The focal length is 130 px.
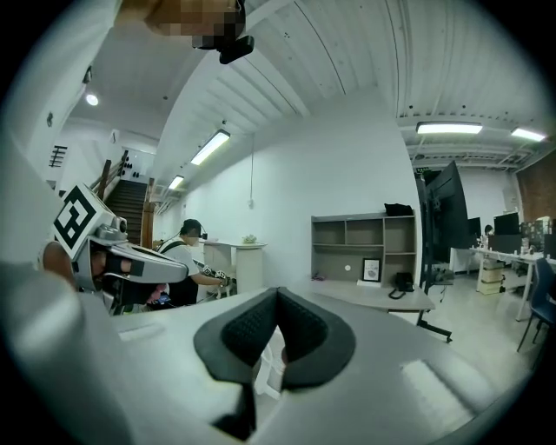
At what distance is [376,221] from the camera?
97.3 cm

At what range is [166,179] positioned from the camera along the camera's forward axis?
11.487 feet

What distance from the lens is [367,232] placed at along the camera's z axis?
1.02 meters

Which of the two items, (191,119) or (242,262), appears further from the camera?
(191,119)

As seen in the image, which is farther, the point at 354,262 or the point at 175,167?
the point at 175,167

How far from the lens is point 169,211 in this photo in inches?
188.14

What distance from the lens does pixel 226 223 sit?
7.618 feet

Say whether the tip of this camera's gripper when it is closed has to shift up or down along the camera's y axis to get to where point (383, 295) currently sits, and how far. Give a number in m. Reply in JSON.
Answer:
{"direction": "down", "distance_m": 0.444}

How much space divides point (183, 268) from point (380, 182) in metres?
1.39

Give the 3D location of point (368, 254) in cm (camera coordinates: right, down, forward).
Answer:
(79.7, 27.3, 99.6)

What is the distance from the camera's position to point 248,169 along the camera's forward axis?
206.1cm

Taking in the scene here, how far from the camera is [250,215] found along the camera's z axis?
193.0 centimetres

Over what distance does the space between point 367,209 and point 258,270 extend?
122.3cm

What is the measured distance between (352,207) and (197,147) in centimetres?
305.4

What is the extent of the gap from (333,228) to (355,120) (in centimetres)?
121.3

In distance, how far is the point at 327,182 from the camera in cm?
126.5

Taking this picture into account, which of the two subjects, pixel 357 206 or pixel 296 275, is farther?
pixel 296 275

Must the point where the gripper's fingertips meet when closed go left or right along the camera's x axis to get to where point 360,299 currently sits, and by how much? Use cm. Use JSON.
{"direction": "right", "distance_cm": 54.9}

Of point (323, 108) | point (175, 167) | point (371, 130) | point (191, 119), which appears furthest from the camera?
point (175, 167)

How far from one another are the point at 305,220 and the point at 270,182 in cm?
74.1

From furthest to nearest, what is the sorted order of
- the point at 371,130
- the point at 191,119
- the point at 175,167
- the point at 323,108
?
the point at 175,167, the point at 191,119, the point at 323,108, the point at 371,130

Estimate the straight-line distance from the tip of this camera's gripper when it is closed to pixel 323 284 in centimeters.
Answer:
110.2

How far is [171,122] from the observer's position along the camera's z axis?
4.913ft

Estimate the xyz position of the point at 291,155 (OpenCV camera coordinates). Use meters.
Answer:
(0.180, -0.864, 1.557)

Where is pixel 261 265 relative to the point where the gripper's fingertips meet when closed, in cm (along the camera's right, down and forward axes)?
(-16.9, 40.8, 127.1)

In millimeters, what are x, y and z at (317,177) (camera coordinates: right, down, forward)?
(432, -487, 1338)

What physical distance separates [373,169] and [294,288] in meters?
1.25
